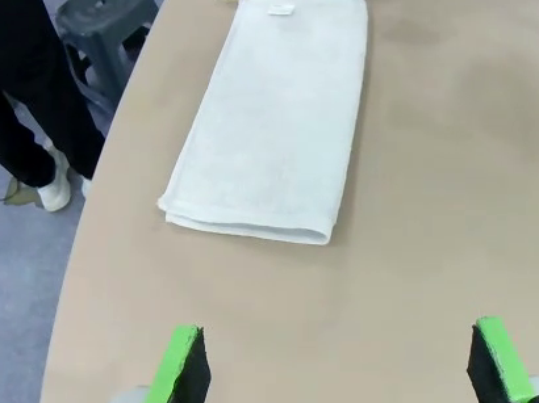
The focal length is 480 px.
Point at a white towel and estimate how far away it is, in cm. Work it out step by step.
Position in the image: (271, 116)
Edge pixels: (203, 97), (356, 126)
Size in pixels = sqrt((356 - 203)^2 + (126 - 97)^2) = 156 px
Real size ≈ 17.8 cm
Depth = focal length * real size / size in pixels = 480 * 17.8 / 156 = 54.8 cm
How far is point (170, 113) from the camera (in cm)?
51.6
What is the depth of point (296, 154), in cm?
49.3
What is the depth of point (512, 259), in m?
0.452
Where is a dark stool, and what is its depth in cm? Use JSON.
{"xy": [103, 12], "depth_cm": 124.3}
